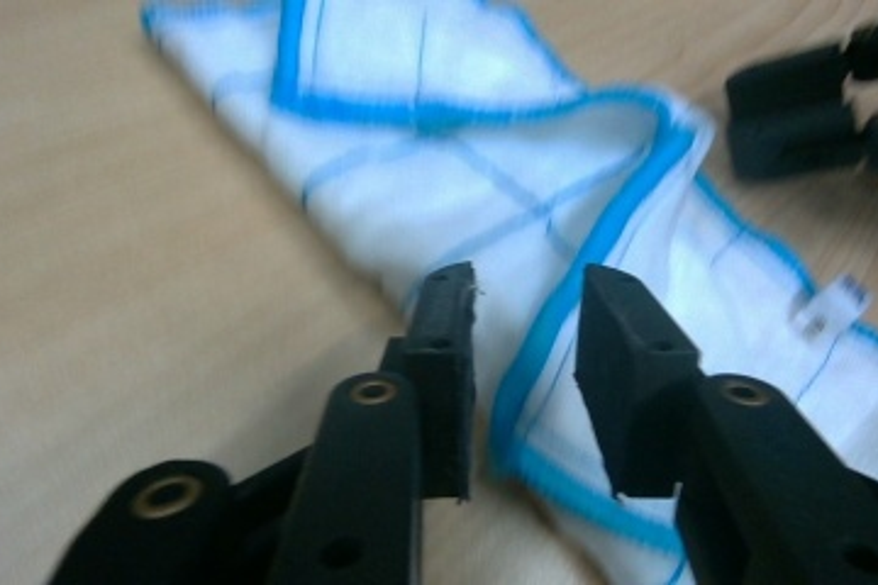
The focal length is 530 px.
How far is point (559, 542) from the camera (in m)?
0.125
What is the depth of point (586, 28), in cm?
23.4
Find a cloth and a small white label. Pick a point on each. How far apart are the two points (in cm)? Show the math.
Cloth: at (449, 154), depth: about 16.1 cm
Small white label: at (832, 310), depth: about 16.9 cm
Difference across the image: about 13.2 cm
Depth difference = 16.9 - 16.1 = 0.8 cm
Straight-line distance = sqrt(difference across the image^2 + depth difference^2) = sqrt(13.2^2 + 0.8^2) = 13.2 cm
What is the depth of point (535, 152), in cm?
16.5
